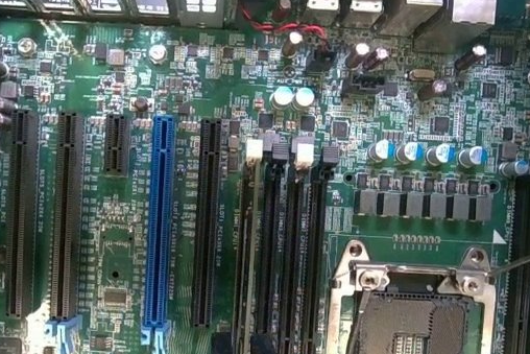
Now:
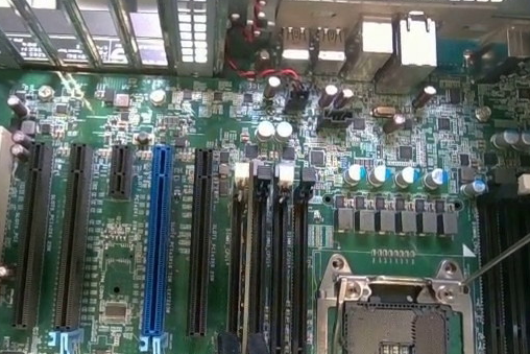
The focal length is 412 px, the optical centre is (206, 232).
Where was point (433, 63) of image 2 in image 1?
[490, 20]
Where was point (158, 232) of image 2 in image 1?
[159, 213]
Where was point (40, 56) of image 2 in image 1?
[16, 0]
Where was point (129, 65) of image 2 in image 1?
[124, 12]
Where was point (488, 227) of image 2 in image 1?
[525, 212]
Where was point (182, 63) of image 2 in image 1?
[186, 12]
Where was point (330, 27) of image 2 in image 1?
out of view
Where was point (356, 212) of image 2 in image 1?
[379, 194]
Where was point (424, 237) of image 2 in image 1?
[452, 222]
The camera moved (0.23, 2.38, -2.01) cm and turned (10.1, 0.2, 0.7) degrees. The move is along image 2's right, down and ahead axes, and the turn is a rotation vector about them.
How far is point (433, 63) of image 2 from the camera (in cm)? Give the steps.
In image 1: (490, 20)
Lens distortion: small
With the camera's turn undone = (490, 20) rotated by (-10.1, -0.2, -0.7) degrees = (466, 102)
Parallax in y = 102 - 63 = 39 px
Pixels from centre = 102 - 232 = -130 px
Depth = (focal length · move down - pixels from centre · move ahead) / parallax = (412 · 2.38 - (-130) · (-2.01)) / 39 = (980.56 - 261.3) / 39 = 719.26 / 39 = 18.4 cm
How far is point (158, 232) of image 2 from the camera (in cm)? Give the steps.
In image 1: (159, 213)
Lens distortion: small
With the camera's turn undone = (159, 213) rotated by (-10.1, -0.2, -0.7) degrees = (157, 287)
Parallax in y = 287 - 232 = 55 px
Pixels from centre = 287 - 232 = 55 px
Depth = (focal length · move down - pixels from centre · move ahead) / parallax = (412 · 2.38 - 55 · (-2.01)) / 55 = (980.56 - (-110.55)) / 55 = 1091.11 / 55 = 19.8 cm
